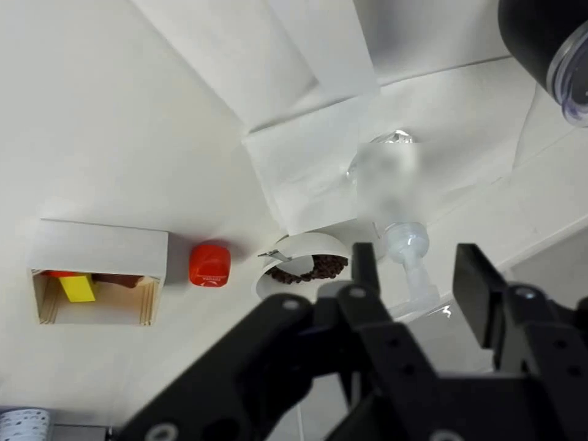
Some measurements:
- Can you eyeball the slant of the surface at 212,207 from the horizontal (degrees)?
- 0°
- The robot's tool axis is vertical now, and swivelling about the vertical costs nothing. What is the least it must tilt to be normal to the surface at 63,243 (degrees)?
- 90°
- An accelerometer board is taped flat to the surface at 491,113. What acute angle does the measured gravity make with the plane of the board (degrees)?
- 87°
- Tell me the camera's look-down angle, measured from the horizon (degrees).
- 37°
